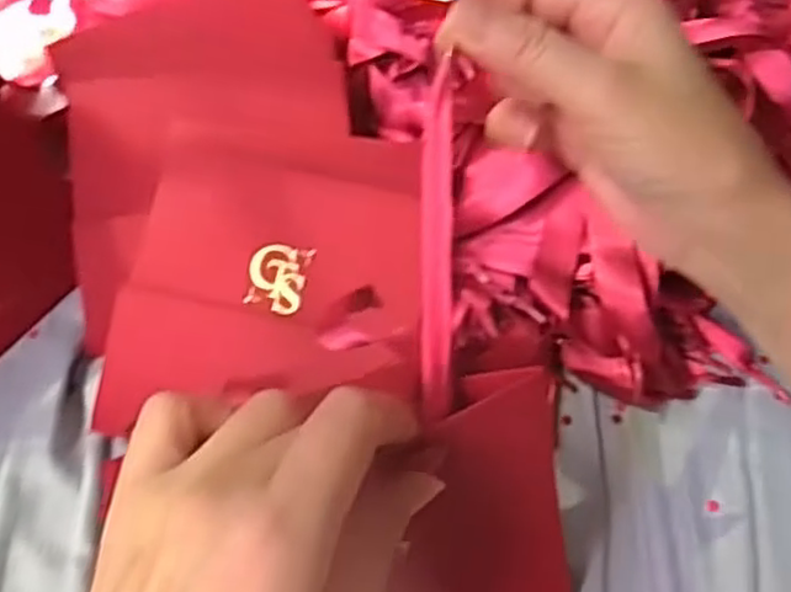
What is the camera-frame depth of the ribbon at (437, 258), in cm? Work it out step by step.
Edges: (437, 58), (435, 419)
True span across the view ≈ 11.4 cm
Span in pixels = √((437 − 435)² + (419 − 58)²) = 361 px
Focal length ≈ 800 px
Distance from the camera = focal length × true span ÷ span in pixels = 800 × 11.4 ÷ 361 = 25.3 cm
